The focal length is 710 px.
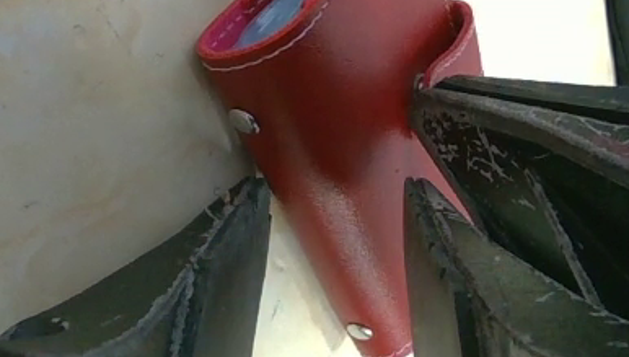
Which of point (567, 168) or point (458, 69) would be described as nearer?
point (567, 168)

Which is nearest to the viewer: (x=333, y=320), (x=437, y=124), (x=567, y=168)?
(x=567, y=168)

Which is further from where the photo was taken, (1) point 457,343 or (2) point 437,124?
(2) point 437,124

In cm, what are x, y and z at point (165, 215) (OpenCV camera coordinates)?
(-2.8, 0.7, 13.6)

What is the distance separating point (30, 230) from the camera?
4.46 inches

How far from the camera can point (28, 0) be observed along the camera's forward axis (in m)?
0.104

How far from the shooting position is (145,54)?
0.406ft

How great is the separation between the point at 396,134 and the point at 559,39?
0.597ft

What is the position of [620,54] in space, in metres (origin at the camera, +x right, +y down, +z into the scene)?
(0.172, -0.070, 0.389)

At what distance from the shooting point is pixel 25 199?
0.111 meters

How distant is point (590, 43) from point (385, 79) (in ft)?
0.782

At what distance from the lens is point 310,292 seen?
182 mm

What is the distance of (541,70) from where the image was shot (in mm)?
294

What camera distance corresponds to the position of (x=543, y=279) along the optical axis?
0.305ft

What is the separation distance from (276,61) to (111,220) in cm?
4.0

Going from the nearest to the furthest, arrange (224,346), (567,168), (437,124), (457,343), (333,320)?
(457,343) < (224,346) < (567,168) < (437,124) < (333,320)

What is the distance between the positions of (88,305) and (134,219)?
0.157 feet

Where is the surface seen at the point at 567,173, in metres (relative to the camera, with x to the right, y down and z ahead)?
(0.047, -0.001, 0.130)

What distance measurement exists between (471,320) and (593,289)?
60 millimetres

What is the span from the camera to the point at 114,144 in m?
0.123

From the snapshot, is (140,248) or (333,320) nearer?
(140,248)

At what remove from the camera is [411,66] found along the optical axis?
0.530 feet
